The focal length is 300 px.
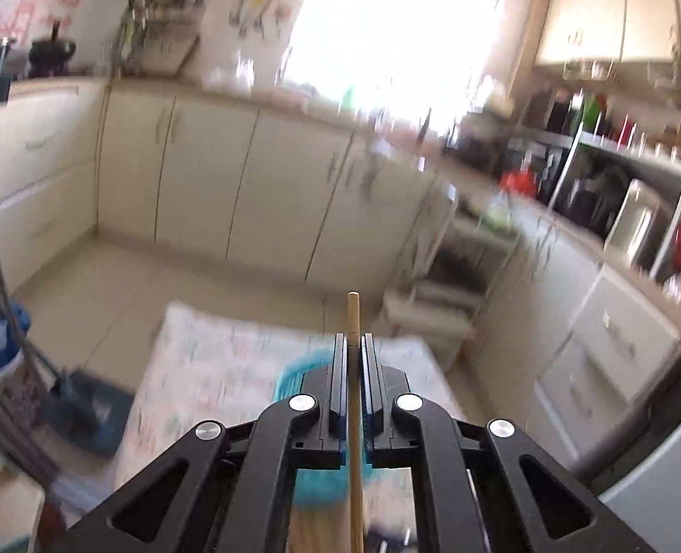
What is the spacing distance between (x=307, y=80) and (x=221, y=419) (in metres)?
1.66

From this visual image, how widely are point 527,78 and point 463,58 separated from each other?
16.90 inches

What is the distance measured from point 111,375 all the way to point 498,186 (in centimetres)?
172.1

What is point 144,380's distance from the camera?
32.8cm

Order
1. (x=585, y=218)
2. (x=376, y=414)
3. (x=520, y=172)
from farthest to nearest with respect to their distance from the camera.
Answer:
(x=520, y=172), (x=585, y=218), (x=376, y=414)

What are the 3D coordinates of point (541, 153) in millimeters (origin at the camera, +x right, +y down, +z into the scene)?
(993, -606, 1164)

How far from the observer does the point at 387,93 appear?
141.9 centimetres

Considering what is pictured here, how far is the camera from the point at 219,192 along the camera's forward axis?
3.720 ft

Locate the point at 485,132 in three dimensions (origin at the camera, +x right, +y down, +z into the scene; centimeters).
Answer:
(72.2, -71.5, 125.7)

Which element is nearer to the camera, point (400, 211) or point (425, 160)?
point (425, 160)

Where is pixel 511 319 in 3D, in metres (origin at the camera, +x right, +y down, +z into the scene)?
(0.664, 0.172, 1.037)

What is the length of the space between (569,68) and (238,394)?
1.94 m

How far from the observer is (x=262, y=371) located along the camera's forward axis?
431 millimetres

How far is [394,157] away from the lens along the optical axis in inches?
38.56

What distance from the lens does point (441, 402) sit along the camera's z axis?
0.48m

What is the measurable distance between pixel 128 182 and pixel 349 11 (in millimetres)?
1466

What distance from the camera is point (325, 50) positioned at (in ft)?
4.34

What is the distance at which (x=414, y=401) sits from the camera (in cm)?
7.8

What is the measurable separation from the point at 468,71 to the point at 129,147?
189.6cm

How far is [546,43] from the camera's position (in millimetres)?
1071

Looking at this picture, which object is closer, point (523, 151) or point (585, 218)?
point (585, 218)

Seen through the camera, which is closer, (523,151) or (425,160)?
(425,160)

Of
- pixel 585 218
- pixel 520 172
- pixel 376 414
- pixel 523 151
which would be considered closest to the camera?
pixel 376 414
